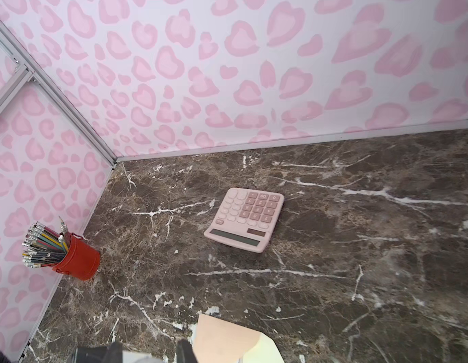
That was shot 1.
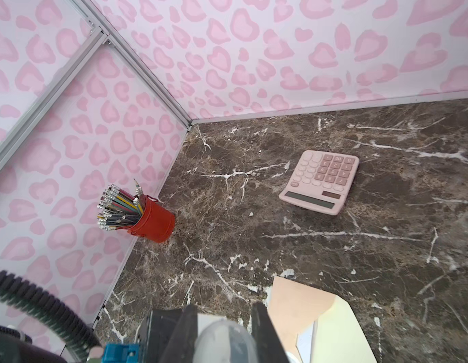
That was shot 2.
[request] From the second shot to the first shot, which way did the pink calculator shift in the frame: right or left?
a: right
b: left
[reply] b
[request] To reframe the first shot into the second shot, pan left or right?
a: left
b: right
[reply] a
